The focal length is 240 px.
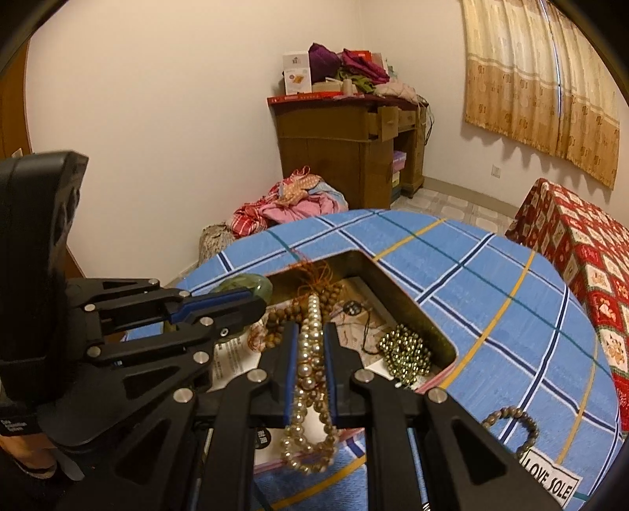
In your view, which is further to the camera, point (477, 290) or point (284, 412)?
point (477, 290)

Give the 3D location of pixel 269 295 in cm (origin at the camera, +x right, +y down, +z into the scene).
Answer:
(-2.7, 1.9, 17.1)

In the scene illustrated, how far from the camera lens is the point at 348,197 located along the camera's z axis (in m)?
1.214

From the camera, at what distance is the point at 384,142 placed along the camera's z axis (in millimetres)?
1047

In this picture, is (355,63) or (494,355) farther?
(355,63)

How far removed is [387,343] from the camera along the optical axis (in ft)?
0.623

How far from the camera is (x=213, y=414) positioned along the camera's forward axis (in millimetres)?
63

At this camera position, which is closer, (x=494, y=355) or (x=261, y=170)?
(x=494, y=355)

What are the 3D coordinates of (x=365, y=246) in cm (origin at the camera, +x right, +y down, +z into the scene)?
(7.5, -2.8, 30.2)

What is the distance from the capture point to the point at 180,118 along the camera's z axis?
0.790 meters

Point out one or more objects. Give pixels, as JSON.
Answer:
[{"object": "brown bead bracelet", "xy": [511, 422]}, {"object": "cream pearl necklace", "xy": [308, 377]}]

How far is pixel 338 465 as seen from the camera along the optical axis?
124 mm

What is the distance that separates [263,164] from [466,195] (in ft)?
5.549

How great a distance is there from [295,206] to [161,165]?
0.658 meters

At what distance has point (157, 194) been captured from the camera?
869 millimetres

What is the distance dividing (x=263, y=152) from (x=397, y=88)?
901 millimetres

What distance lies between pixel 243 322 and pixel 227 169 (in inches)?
45.68

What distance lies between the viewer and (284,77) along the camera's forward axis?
0.966 meters
